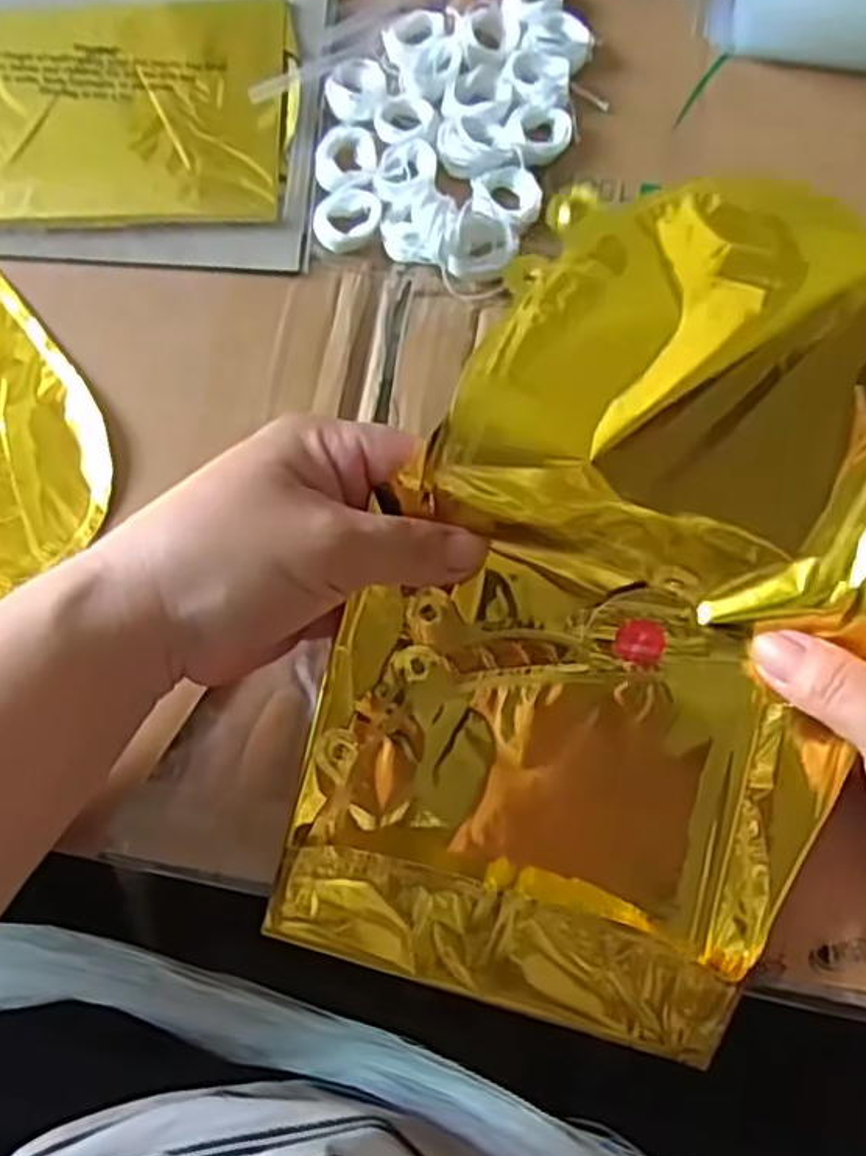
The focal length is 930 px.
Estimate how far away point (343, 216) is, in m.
0.377
